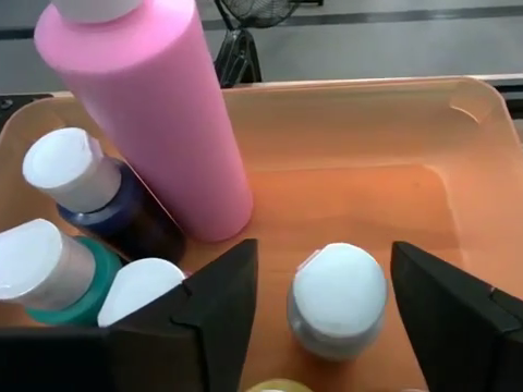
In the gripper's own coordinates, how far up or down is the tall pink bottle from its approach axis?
up 62mm
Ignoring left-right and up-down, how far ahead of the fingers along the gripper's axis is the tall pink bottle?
8mm
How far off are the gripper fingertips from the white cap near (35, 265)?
90mm
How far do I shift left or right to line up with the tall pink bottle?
left 56mm
